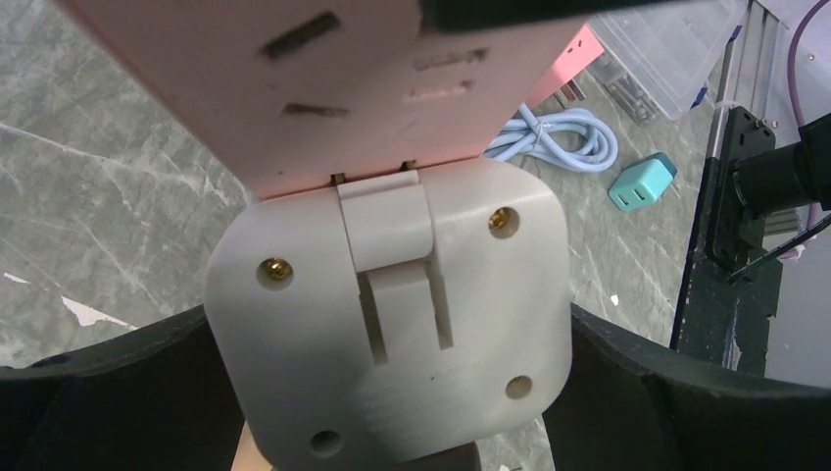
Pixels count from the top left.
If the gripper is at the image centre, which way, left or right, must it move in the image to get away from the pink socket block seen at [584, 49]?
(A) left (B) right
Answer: A
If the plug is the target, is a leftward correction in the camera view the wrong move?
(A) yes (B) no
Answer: A
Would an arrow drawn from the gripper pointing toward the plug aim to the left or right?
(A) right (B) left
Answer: A
